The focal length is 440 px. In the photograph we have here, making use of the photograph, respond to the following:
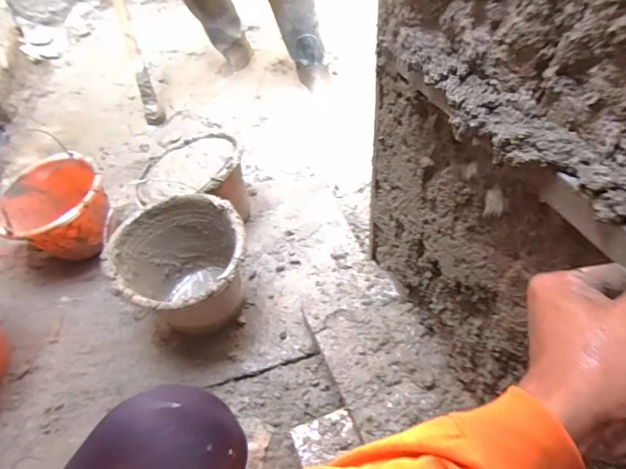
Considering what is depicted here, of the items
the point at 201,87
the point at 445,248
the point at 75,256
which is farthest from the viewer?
the point at 201,87

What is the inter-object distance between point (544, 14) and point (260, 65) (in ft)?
4.201

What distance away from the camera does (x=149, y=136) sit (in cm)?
135.6

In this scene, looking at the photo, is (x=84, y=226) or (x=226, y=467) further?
(x=84, y=226)

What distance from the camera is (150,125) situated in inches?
54.18

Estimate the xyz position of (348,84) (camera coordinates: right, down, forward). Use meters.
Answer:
(0.107, -0.453, 1.340)

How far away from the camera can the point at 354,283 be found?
80.0cm

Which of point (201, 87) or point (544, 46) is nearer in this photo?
point (544, 46)

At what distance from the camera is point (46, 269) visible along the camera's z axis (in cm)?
103.4

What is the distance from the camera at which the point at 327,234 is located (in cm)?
95.3

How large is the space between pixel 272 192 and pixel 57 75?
1.125 meters

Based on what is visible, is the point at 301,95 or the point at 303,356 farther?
the point at 301,95

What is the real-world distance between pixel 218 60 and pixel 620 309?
63.50 inches

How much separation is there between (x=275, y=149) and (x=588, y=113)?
3.151ft

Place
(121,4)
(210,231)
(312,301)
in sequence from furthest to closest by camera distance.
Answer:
(121,4) → (210,231) → (312,301)

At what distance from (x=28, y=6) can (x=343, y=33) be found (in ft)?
4.247

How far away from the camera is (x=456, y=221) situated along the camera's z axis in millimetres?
518

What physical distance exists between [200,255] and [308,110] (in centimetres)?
59.2

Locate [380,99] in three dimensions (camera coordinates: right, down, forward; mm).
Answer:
(89, -178, 584)

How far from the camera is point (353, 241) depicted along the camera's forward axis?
0.923m

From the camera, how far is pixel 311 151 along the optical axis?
1188 mm

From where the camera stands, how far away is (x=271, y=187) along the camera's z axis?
1115mm

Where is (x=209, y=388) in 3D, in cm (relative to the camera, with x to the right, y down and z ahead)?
(-17.8, 26.4, 75.8)
